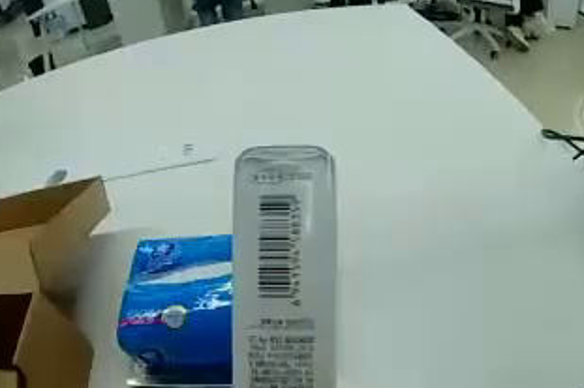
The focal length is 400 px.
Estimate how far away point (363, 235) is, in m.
0.360
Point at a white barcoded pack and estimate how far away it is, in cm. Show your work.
Position in the image: (282, 295)
Endpoints: (231, 348), (335, 348)
Size in pixels = 335 - 231 = 104 px
Actual size ≈ 2.7 cm
Depth = focal length · actual size / size in pixels = 400 · 2.7 / 104 = 10.4 cm
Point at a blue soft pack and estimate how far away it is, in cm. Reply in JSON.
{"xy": [181, 304], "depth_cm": 25.9}
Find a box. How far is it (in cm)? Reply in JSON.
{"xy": [8, 313], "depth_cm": 26.5}
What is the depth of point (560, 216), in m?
0.333
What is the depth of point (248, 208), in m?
0.103
